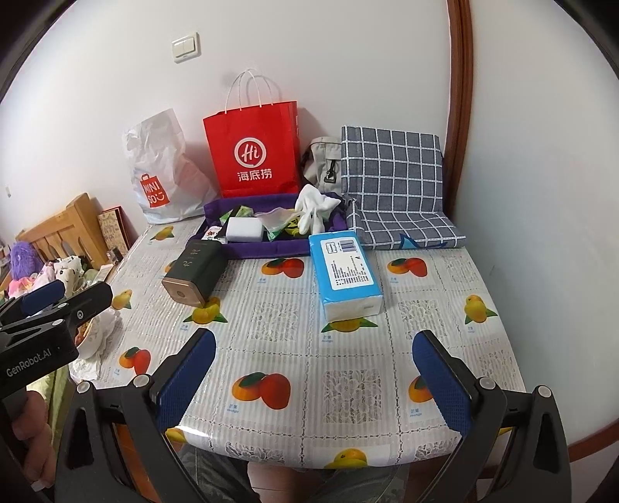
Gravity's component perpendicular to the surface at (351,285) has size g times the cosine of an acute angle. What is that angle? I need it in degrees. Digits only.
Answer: 4
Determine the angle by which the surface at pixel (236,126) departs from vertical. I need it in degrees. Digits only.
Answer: 3
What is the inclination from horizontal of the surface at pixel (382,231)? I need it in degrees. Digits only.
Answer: 7
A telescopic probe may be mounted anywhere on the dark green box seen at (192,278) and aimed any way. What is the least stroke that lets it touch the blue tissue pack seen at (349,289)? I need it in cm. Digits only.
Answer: 16.8
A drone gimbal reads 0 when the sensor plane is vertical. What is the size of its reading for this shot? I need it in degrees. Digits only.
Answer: 41
